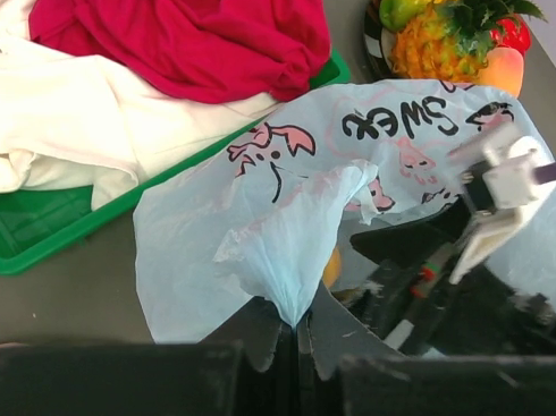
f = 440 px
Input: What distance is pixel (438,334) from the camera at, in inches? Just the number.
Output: 9.6
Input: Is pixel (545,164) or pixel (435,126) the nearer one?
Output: pixel (545,164)
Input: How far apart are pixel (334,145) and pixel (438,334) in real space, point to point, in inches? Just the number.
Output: 5.1
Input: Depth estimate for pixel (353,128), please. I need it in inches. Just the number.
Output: 11.5
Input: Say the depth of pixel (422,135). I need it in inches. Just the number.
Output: 12.0
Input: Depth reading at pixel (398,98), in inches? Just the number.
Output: 12.5
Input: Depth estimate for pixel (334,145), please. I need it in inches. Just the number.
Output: 11.2
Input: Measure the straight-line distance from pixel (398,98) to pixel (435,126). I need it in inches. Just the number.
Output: 1.3
